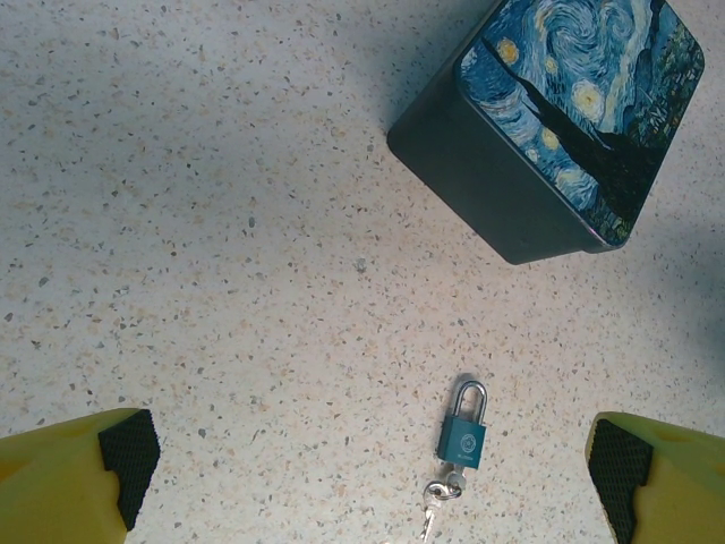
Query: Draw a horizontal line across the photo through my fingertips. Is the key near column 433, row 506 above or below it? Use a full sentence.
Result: The key near column 433, row 506 appears below the fingertips in the photo.
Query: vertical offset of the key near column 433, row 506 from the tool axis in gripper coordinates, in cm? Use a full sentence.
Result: For the arm to point straight at the key near column 433, row 506, its up/down shift in the gripper's own frame is 15.6 cm down.
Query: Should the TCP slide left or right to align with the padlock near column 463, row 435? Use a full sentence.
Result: To bring the tool in line with the padlock near column 463, row 435, nudge it right.
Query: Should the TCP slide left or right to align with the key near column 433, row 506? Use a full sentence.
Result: To bring the tool in line with the key near column 433, row 506, nudge it right.
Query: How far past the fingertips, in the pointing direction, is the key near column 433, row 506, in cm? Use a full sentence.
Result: For the fingertips to be even with the key near column 433, row 506, the arm must advance 9.2 cm.
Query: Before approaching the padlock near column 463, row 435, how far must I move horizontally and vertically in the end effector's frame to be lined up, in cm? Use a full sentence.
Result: To line the gripper up with the padlock near column 463, row 435 in its own frame, it should move 5.4 cm right and 12.2 cm down.
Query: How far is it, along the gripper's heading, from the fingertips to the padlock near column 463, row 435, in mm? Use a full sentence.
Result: Depth-wise, along the approach, the padlock near column 463, row 435 lies in front of the fingers by 112 mm.
